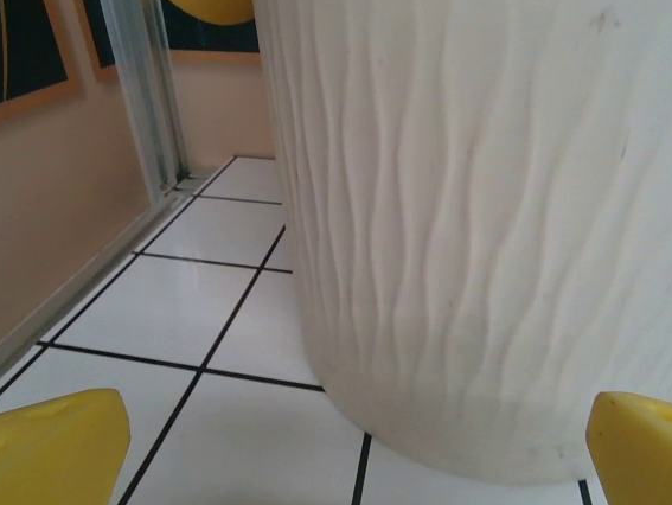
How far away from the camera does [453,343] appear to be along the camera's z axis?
6.52 inches

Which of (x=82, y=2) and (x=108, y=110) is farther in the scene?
(x=108, y=110)

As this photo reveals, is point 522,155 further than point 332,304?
No

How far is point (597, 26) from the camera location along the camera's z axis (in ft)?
0.306

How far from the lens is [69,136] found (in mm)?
394

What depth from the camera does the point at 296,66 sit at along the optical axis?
14.7 centimetres

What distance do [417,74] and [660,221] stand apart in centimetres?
7.3

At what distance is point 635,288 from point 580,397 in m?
0.053

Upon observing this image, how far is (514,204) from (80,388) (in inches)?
9.74

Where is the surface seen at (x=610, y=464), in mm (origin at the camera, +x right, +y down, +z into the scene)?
(52, 40, 86)

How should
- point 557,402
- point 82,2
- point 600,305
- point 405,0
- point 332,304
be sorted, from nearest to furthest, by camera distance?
1. point 405,0
2. point 600,305
3. point 557,402
4. point 332,304
5. point 82,2

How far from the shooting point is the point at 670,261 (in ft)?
0.409

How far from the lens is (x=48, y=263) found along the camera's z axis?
1.208ft

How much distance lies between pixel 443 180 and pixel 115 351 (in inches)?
9.24

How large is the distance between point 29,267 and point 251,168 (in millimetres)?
226

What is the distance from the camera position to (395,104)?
127 mm

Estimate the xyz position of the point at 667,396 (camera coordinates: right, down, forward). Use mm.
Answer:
(122, 53, 168)

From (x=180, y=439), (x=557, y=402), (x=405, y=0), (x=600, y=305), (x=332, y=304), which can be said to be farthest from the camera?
(x=180, y=439)

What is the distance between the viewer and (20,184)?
351mm

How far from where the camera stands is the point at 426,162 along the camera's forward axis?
13.2 cm

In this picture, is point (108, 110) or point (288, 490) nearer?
point (288, 490)

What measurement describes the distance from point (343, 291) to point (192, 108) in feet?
1.284

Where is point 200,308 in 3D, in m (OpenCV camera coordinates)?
(-0.089, 0.037, 0.314)
